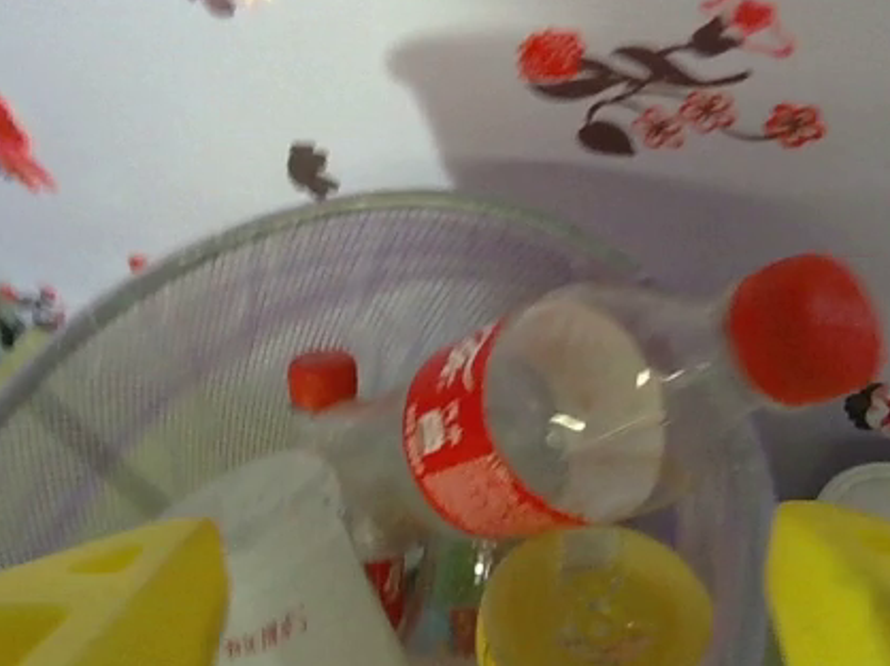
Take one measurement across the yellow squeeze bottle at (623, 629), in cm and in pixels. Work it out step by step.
Physical size ≈ 6.2 cm
Endpoints: (478, 629), (710, 629)
Size in pixels = 710 − 478 = 232 px
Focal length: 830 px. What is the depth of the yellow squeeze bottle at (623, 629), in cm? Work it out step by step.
Distance = focal length × physical size / size in pixels = 830 × 6.2 / 232 = 22.2 cm
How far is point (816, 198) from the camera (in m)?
0.33
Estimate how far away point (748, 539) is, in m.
0.22
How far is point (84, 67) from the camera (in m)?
0.47
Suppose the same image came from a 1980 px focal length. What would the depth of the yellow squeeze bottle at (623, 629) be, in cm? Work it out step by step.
Distance = focal length × physical size / size in pixels = 1980 × 6.2 / 232 = 52.9 cm
